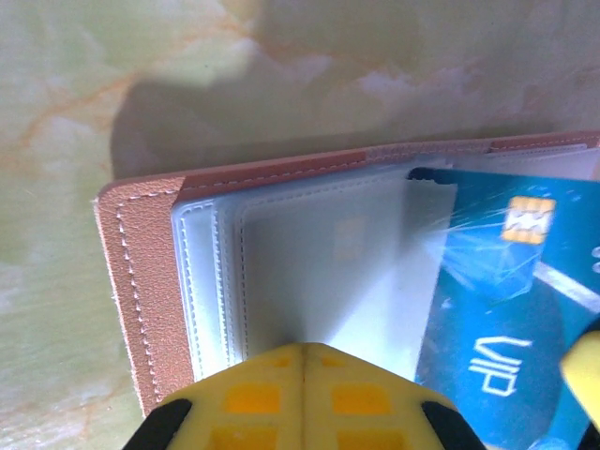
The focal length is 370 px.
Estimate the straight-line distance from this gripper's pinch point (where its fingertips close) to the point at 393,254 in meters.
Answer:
0.032

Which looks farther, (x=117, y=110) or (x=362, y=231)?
(x=362, y=231)

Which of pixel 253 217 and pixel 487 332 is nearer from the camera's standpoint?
pixel 253 217

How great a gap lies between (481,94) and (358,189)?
2.05 inches

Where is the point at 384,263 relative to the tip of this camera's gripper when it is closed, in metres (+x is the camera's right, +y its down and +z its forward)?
(0.021, -0.020, 0.001)

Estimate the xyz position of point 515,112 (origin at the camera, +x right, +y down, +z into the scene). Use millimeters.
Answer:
(67, -35, 114)

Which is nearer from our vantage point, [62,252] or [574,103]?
[62,252]

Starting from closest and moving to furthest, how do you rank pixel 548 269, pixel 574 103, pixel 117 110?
pixel 117 110, pixel 548 269, pixel 574 103

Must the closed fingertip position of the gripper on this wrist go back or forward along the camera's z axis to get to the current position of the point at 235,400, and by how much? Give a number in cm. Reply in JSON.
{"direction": "back", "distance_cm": 3.0}

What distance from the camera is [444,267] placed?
9.8 cm

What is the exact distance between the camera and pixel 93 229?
0.069 m

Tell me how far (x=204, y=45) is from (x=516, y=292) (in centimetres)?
8.9

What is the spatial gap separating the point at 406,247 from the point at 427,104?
38 mm

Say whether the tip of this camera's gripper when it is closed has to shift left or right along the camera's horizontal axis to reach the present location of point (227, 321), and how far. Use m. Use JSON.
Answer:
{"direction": "left", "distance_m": 0.017}

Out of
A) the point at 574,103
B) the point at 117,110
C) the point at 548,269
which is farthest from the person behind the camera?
the point at 574,103

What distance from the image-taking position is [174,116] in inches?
2.68

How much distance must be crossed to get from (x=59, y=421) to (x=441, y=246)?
0.328 ft

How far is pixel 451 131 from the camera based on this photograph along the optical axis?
10.4 cm

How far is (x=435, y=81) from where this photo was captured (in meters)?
0.095

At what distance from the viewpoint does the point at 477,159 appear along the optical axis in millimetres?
104

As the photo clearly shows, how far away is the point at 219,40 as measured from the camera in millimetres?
67

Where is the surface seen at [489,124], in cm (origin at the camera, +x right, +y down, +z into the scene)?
(5.8, -3.1, 11.1)

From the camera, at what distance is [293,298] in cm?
8.6

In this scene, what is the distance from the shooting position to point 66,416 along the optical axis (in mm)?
82

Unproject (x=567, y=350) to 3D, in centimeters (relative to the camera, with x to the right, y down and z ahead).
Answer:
(6.4, 3.0, 8.7)

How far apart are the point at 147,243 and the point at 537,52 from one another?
12.0cm

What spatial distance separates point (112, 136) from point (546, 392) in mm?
113
